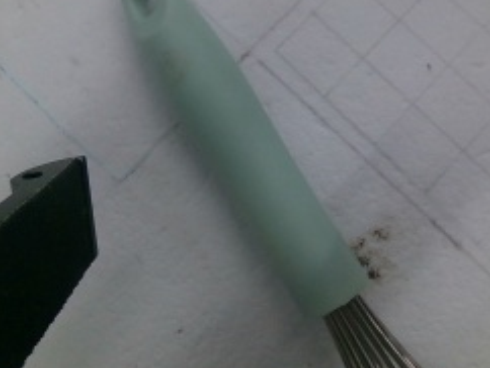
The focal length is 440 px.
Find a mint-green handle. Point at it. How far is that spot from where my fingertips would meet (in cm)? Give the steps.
Where the fingertips would meet: at (296, 180), depth ~ 11.4 cm
Mint-green handle: at (225, 120), depth ~ 13.2 cm
Forward = object depth - fingertip depth = 13.2 - 11.4 = 1.8 cm
Right of the fingertips ~ -2.0 cm
Down from the fingertips ~ -1.7 cm
Distance = sqrt(forward**2 + right**2 + down**2) = sqrt(1.8**2 + (-2.0)**2 + (-1.7)**2) = 3.2 cm
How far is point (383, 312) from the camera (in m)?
0.14
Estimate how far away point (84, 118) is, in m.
0.15
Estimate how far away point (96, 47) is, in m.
0.15
